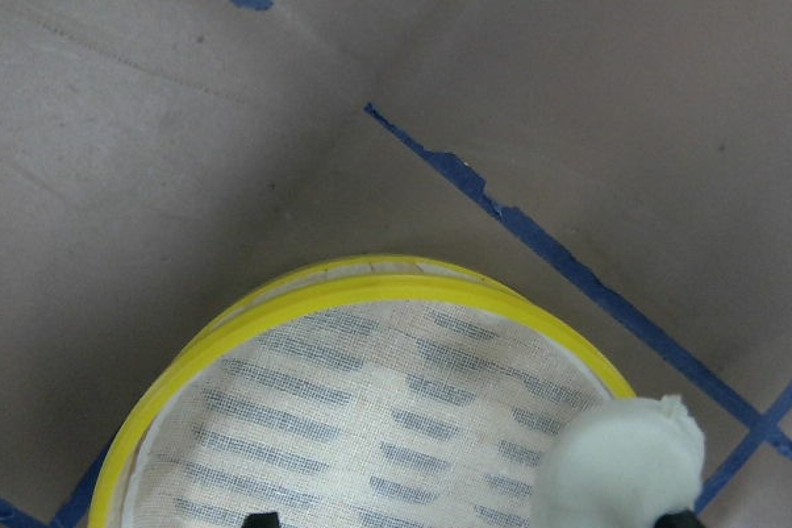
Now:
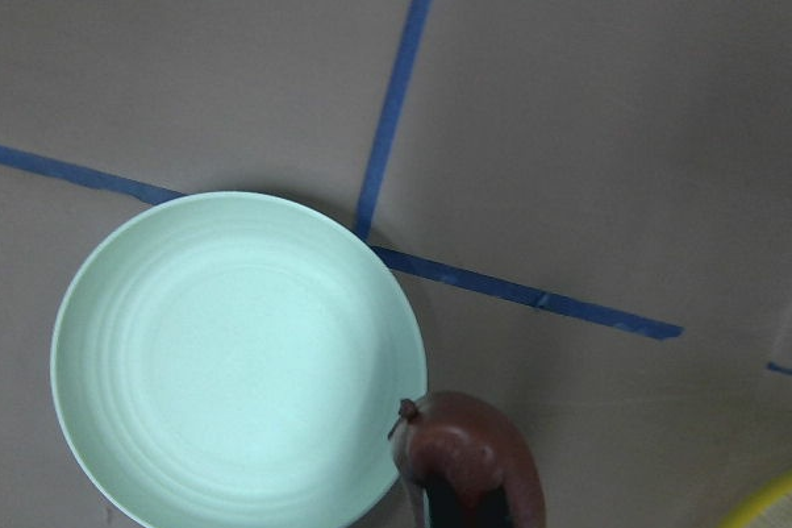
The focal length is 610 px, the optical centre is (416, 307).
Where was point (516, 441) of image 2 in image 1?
moved
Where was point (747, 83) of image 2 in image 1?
out of view
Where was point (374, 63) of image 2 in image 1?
out of view
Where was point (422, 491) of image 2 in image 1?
on the gripper
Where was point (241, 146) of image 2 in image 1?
out of view
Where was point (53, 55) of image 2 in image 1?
out of view
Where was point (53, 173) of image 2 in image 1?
out of view
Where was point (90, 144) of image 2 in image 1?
out of view
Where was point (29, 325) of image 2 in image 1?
out of view
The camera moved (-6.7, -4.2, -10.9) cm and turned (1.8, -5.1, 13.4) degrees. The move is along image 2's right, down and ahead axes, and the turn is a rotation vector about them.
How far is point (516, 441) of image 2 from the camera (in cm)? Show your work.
Match in image 1: it moved, so can't triangulate
Estimated depth ≈ 16.3 cm
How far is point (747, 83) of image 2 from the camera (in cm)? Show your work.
Match in image 1: out of view, so can't triangulate
Estimated depth ≈ 36.0 cm
